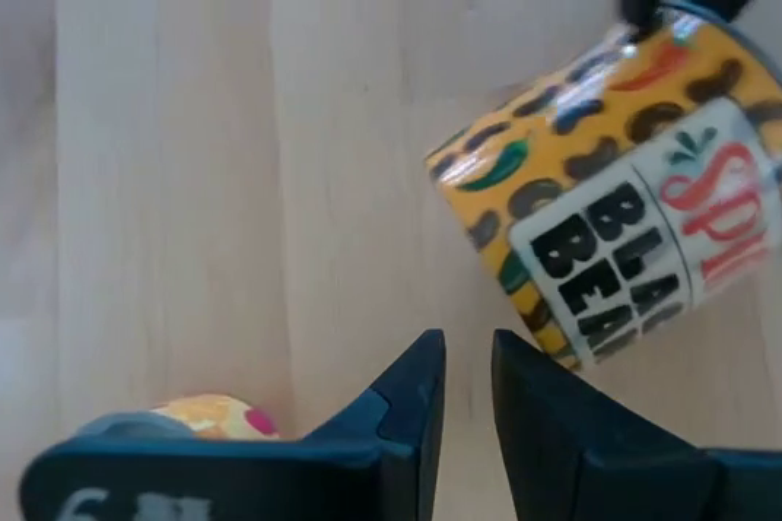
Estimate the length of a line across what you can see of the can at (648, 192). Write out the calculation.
Physical size ≈ 5.2 cm
Edge pixels: (569, 66), (713, 295)
Size in the image = √((713 - 569)² + (295 - 66)²) = 271 px
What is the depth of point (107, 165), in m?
0.177
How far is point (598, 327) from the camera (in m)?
0.088
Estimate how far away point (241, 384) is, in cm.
15.7
